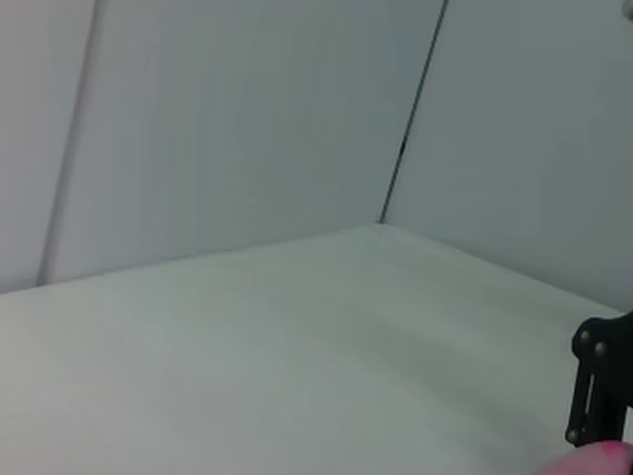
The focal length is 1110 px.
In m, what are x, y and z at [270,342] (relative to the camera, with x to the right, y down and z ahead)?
(-0.025, 0.057, 0.609)

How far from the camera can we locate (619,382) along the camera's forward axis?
0.413 meters

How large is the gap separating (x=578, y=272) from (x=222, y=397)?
42.8 centimetres

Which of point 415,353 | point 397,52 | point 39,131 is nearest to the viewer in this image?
point 39,131

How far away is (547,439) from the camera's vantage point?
1.889 feet

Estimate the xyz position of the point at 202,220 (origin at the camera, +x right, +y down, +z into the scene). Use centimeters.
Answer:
(-7.2, -1.1, 70.9)

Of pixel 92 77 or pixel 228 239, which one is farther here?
pixel 228 239

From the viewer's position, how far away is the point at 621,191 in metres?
0.848

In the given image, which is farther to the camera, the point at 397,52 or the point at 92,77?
the point at 397,52

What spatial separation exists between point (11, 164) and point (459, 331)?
30.2 cm

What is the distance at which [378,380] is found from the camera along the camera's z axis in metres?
0.596

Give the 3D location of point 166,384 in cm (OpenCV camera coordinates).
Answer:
(-7.0, 6.9, 52.4)

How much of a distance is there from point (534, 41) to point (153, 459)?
53.1 centimetres

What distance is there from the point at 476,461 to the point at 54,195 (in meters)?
0.254

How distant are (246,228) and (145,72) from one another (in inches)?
6.83

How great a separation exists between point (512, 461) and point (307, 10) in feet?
1.084

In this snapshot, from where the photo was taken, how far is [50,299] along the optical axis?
23.10 inches

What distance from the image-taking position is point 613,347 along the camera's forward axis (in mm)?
418

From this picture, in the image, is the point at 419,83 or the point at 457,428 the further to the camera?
the point at 419,83

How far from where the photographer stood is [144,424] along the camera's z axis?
0.481 metres

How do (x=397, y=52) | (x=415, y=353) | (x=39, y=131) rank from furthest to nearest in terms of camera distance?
(x=397, y=52)
(x=415, y=353)
(x=39, y=131)

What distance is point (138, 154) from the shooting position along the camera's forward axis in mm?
630

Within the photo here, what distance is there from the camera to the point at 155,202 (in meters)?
0.660
